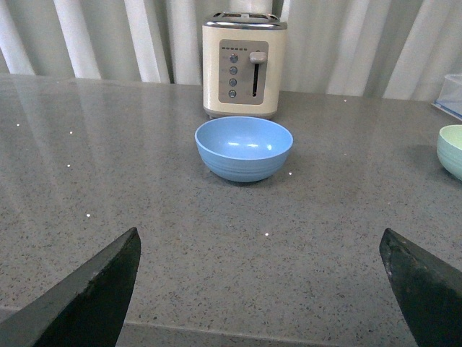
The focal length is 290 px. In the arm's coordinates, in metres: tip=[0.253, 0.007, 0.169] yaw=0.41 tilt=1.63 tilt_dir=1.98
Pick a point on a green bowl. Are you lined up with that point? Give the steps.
Green bowl: pixel (452, 150)
Spot straight below the gripper: below the picture
Offset right in the picture ≈ 0.306 m
Offset up in the picture ≈ 0.293 m
Picture right, in the arm's axes = (cos(yaw), sin(yaw)) = (cos(0.41), sin(0.41)) = (0.917, 0.399)
Picture up, in the arm's axes = (-sin(yaw), cos(yaw)) = (-0.399, 0.917)
Move = offset right × picture right + offset up × picture up = 0.306 × (0.917, 0.399) + 0.293 × (-0.399, 0.917) = (0.164, 0.391) m
Goal = tip + move = (0.253, 0.007) + (0.164, 0.391) = (0.417, 0.398) m
Distance to move = √(0.164² + 0.391²) = 0.424 m
Lined up (within 0.02 m)? 0.424 ≥ 0.02, so no
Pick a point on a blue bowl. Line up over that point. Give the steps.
Blue bowl: pixel (245, 148)
Spot straight below the gripper: below the picture
Offset right in the picture ≈ 0.018 m
Offset up in the picture ≈ 0.358 m
Picture right, in the arm's axes = (cos(yaw), sin(yaw)) = (cos(0.41), sin(0.41)) = (0.917, 0.399)
Picture up, in the arm's axes = (-sin(yaw), cos(yaw)) = (-0.399, 0.917)
Move = offset right × picture right + offset up × picture up = 0.018 × (0.917, 0.399) + 0.358 × (-0.399, 0.917) = (-0.126, 0.335) m
Goal = tip + move = (0.253, 0.007) + (-0.126, 0.335) = (0.127, 0.342) m
Distance to move = √((-0.126)² + 0.335²) = 0.358 m
Lined up to begin with (within 0.02 m)? 0.358 ≥ 0.02, so no
